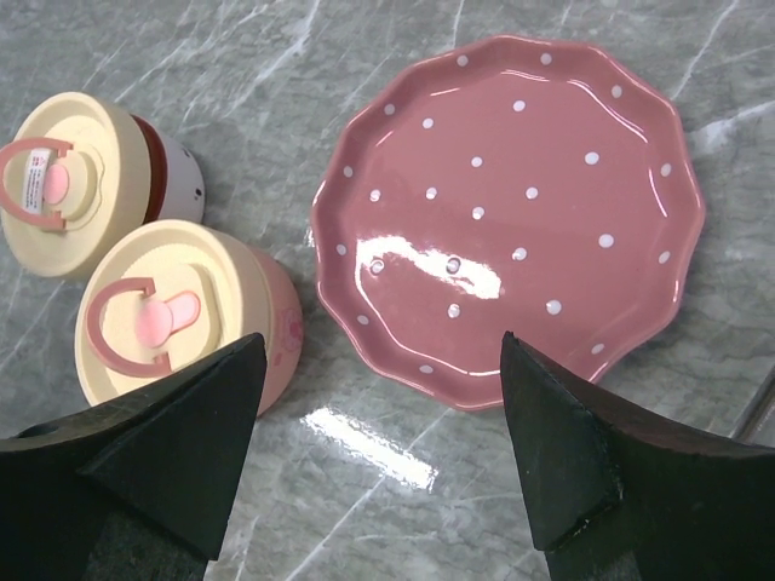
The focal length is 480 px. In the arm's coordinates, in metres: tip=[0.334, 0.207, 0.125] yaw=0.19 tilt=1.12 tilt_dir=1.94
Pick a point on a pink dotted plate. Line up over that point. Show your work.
Pink dotted plate: pixel (512, 190)
Spot straight below the gripper: (462, 364)
Error right in the picture ~ 0.031 m
Error up in the picture ~ 0.090 m
Picture right, in the arm's axes = (cos(yaw), sin(yaw)) = (cos(0.19), sin(0.19)) = (0.982, 0.189)
Picture up, in the arm's axes = (-sin(yaw), cos(yaw)) = (-0.189, 0.982)
Move = error right * picture right + error up * picture up = 0.031 * (0.982, 0.189) + 0.090 * (-0.189, 0.982) = (0.013, 0.094) m
New position = tip + move = (0.334, 0.207) + (0.013, 0.094) = (0.347, 0.301) m
Length of the move = sqrt(0.013**2 + 0.094**2) = 0.095 m
Lined up before the move (within 0.02 m)? 0.095 >= 0.02, so no
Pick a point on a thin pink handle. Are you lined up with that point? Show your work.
Thin pink handle: pixel (143, 285)
Spot straight below the gripper: (462, 364)
Error right in the picture ~ -0.157 m
Error up in the picture ~ 0.041 m
Picture right, in the arm's axes = (cos(yaw), sin(yaw)) = (cos(0.19), sin(0.19)) = (0.982, 0.189)
Picture up, in the arm's axes = (-sin(yaw), cos(yaw)) = (-0.189, 0.982)
Move = error right * picture right + error up * picture up = -0.157 * (0.982, 0.189) + 0.041 * (-0.189, 0.982) = (-0.162, 0.011) m
New position = tip + move = (0.334, 0.207) + (-0.162, 0.011) = (0.172, 0.218) m
Length of the move = sqrt((-0.162)**2 + 0.011**2) = 0.162 m
Lined up (within 0.02 m)? 0.162 >= 0.02, so no
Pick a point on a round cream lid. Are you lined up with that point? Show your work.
Round cream lid: pixel (74, 196)
Spot straight below the gripper: (462, 364)
Error right in the picture ~ -0.218 m
Error up in the picture ~ 0.100 m
Picture right, in the arm's axes = (cos(yaw), sin(yaw)) = (cos(0.19), sin(0.19)) = (0.982, 0.189)
Picture up, in the arm's axes = (-sin(yaw), cos(yaw)) = (-0.189, 0.982)
Move = error right * picture right + error up * picture up = -0.218 * (0.982, 0.189) + 0.100 * (-0.189, 0.982) = (-0.233, 0.057) m
New position = tip + move = (0.334, 0.207) + (-0.233, 0.057) = (0.101, 0.264) m
Length of the move = sqrt((-0.233)**2 + 0.057**2) = 0.240 m
Lined up (within 0.02 m)? 0.240 >= 0.02, so no
